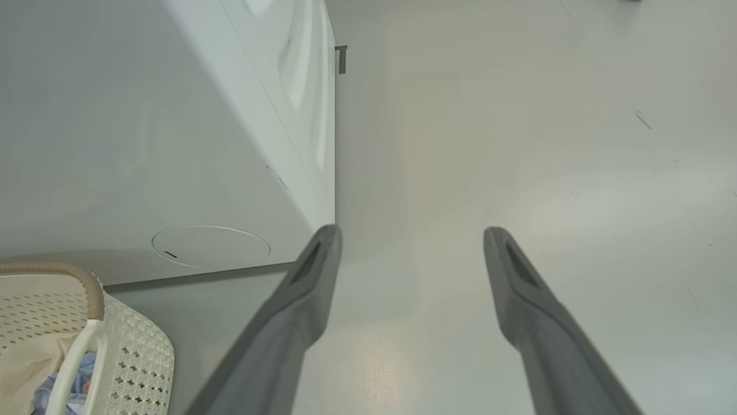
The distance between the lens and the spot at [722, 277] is 37.9 cm.
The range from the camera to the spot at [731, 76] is 52.9 cm.
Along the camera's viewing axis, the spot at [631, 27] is 62.2 cm out.
